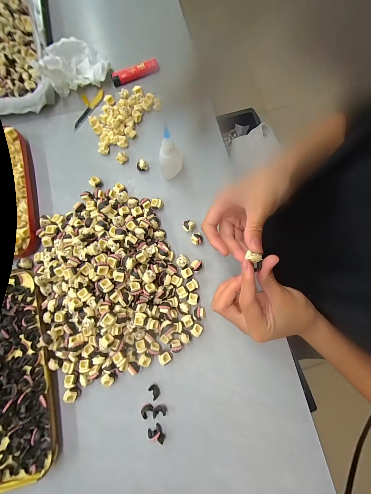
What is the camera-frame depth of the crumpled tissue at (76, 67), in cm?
31.4
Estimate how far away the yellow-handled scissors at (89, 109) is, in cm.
32.7
